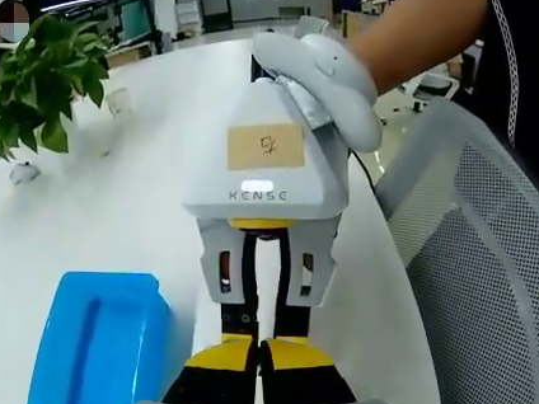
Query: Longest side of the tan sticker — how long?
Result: 2.5 centimeters
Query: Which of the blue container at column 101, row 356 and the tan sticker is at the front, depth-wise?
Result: the tan sticker
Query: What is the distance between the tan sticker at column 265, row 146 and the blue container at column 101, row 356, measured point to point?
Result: 26.7 centimeters
